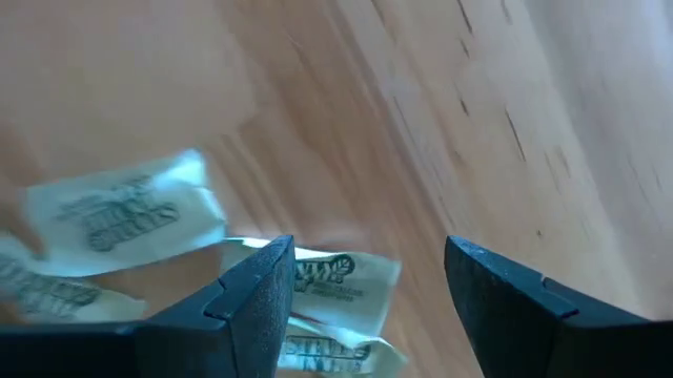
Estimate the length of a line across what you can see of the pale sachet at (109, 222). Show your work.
Actual size ≈ 3.5 cm
Endpoints: (98, 172), (120, 269)
Apparent size = √((120 − 98)² + (269 − 172)²) = 99 px
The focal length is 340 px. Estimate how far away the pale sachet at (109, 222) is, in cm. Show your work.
Distance = focal length × actual size ÷ apparent size = 340 × 3.5 ÷ 99 = 12.0 cm
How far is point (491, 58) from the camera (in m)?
0.118
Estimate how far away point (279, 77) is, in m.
0.113
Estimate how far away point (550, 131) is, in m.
0.125
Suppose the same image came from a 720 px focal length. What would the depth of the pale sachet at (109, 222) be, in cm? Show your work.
Distance = focal length × actual size ÷ apparent size = 720 × 3.5 ÷ 99 = 25.5 cm
